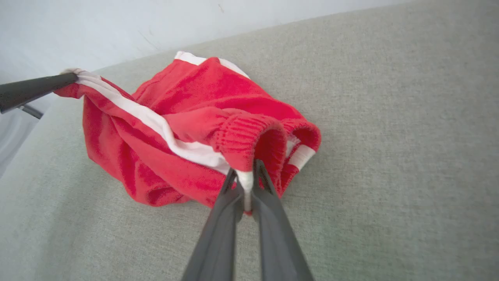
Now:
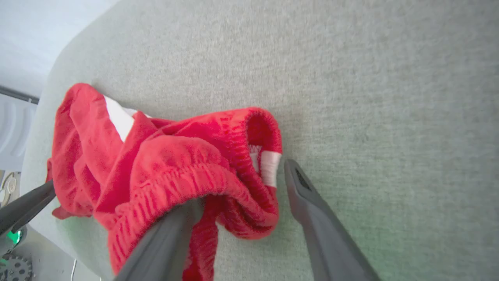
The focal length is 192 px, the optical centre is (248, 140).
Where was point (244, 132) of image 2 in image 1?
moved
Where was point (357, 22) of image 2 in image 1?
[392, 181]
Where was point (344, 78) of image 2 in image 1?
[380, 235]
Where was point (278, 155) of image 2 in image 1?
on the gripper
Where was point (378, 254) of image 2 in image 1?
out of view
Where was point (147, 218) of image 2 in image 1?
moved
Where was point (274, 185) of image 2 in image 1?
on the gripper
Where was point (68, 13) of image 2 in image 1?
[91, 47]
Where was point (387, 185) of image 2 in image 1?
out of view
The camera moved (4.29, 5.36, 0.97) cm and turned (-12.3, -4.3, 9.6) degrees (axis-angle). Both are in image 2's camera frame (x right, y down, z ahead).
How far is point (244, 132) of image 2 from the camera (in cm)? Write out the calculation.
Same point in image 1: it moved, so can't triangulate
Depth ≈ 9.2 cm
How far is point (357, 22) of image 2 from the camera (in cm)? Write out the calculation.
Same point in image 1: (392, 181)
Lens distortion: small
Without the rotation = (392, 181) rotated by (12.3, 4.3, -9.6) degrees = (416, 114)
Disparity in y = 114 − 22 = 92 px
Pixels from centre = 114 − 140 = -26 px
Depth = (focal length × move down − pixels from centre × move ahead) / disparity = (192 × 5.36 − (-26) × 0.97) / 92 = (1029.12 − (-25.22)) / 92 = 1054.34 / 92 = 11.5 cm
